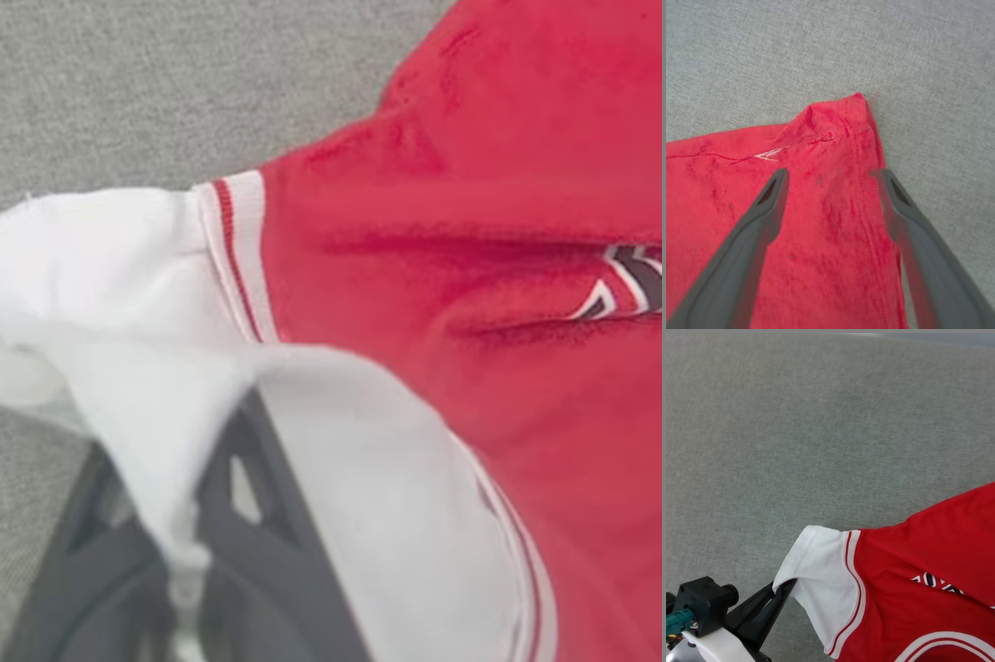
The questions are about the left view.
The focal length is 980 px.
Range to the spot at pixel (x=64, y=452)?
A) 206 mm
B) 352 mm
A
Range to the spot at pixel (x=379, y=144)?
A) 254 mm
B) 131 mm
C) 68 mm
A
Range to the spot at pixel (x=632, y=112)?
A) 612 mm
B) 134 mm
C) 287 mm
C
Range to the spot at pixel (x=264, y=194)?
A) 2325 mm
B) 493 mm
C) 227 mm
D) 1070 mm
C
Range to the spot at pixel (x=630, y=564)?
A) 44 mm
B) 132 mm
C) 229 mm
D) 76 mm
C
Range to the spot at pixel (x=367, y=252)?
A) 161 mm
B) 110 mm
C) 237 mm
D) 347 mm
C
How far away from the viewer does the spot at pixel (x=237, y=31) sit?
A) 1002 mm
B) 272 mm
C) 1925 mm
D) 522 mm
B
